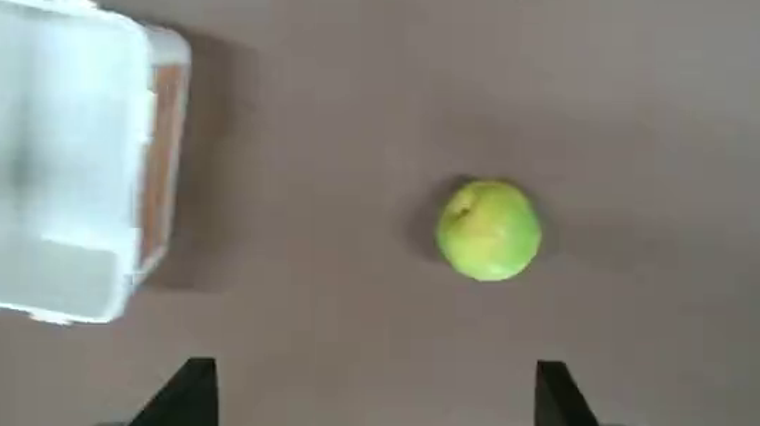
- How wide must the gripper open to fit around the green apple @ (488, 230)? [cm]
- About 8.3 cm across.
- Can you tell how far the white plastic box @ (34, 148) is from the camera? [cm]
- That's 45.5 cm.
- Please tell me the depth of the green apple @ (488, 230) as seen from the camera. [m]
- I'd estimate 0.429 m.
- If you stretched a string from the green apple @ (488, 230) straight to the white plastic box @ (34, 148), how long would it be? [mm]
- It comes to 378 mm.
